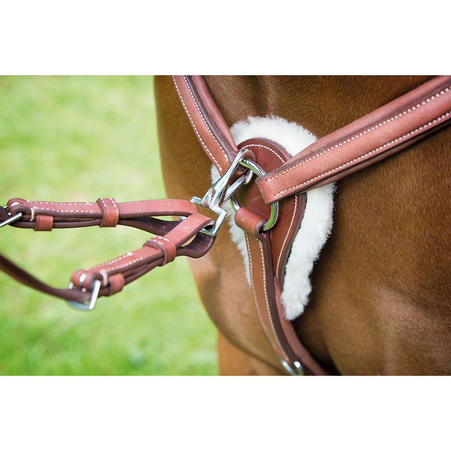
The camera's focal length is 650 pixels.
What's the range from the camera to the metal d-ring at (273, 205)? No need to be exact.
464 mm.

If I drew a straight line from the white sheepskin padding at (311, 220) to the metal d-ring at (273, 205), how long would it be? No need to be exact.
30 mm.

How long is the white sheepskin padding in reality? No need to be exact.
147 mm.

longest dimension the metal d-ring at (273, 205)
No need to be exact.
54 mm.

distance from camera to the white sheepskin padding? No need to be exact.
468 mm.

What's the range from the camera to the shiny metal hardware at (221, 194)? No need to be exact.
462 mm.

